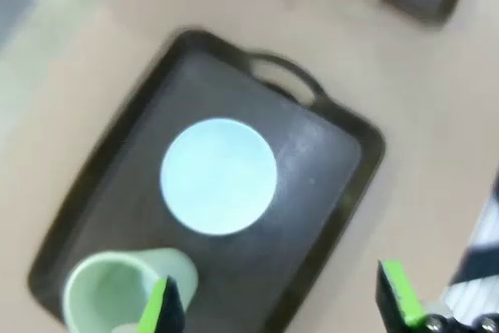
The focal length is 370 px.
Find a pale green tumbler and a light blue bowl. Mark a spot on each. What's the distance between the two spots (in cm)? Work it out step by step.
Pale green tumbler: at (117, 294), depth ~ 31.2 cm
Light blue bowl: at (219, 175), depth ~ 35.4 cm
Difference in the image plane ~ 14.8 cm
Depth difference = 35.4 - 31.2 = 4.2 cm
Distance = sqrt(difference in the image plane**2 + depth difference**2) = sqrt(14.8**2 + 4.2**2) = 15.4 cm
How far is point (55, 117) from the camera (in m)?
0.421
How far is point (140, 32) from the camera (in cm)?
44.2
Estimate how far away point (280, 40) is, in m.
0.440
